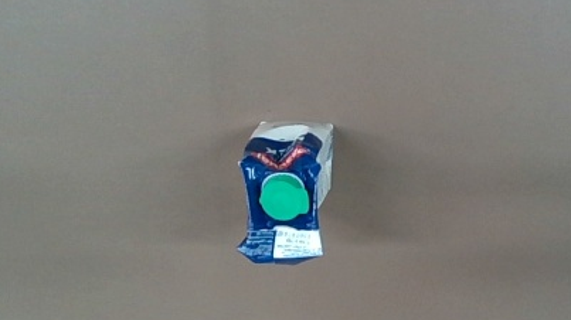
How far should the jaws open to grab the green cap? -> 3.4 centimetres
